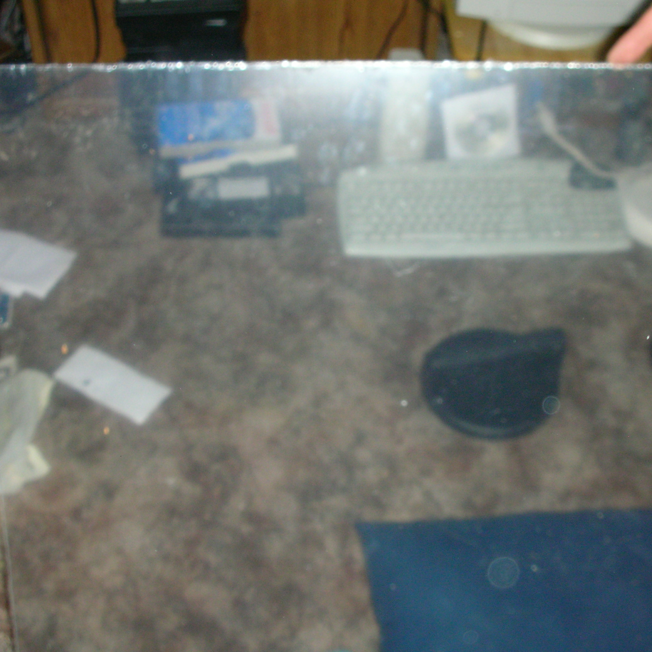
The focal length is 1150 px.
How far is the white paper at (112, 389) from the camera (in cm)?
163.1
